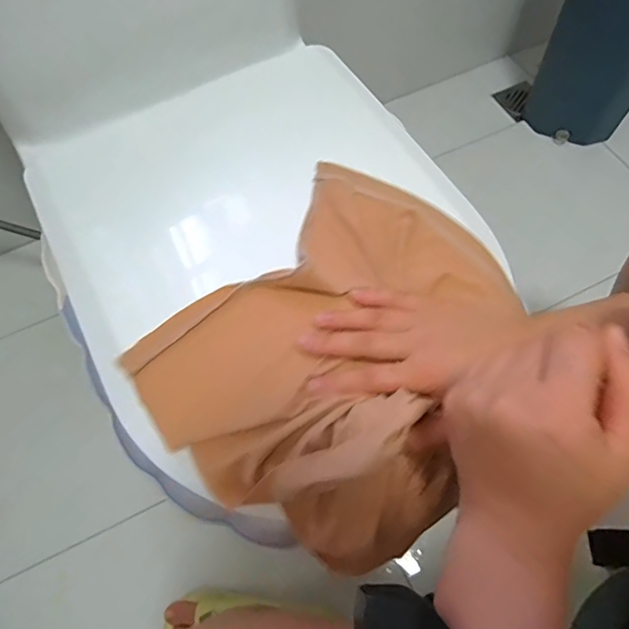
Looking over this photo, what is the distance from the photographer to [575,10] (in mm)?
948

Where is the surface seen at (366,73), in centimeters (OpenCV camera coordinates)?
(14.7, -67.5, 134.9)

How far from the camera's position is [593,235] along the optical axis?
42.57 inches

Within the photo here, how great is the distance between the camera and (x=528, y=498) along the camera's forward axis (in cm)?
21.6

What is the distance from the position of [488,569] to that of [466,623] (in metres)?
0.027

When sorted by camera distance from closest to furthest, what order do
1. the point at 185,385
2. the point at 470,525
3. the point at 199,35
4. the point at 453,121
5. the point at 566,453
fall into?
1. the point at 566,453
2. the point at 470,525
3. the point at 185,385
4. the point at 199,35
5. the point at 453,121

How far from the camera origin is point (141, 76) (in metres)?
0.578

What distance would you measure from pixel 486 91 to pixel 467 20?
0.202 meters

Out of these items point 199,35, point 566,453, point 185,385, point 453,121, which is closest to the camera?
point 566,453

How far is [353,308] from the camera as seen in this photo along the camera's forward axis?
359 mm

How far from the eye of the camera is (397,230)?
395 millimetres

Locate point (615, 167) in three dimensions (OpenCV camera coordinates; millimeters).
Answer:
(654, -321, 1048)

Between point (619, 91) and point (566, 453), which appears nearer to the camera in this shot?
point (566, 453)

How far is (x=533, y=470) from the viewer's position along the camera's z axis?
209 mm

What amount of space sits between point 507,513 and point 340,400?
0.127 metres

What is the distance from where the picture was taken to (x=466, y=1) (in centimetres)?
116.6

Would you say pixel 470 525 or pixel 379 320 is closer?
pixel 470 525

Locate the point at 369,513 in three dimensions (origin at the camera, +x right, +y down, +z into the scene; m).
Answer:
(0.035, 0.126, 0.303)

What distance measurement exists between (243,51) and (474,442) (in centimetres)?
56.1

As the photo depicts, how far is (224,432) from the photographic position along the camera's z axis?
12.72 inches

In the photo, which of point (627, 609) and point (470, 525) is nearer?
point (470, 525)

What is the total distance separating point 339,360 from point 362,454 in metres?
0.076
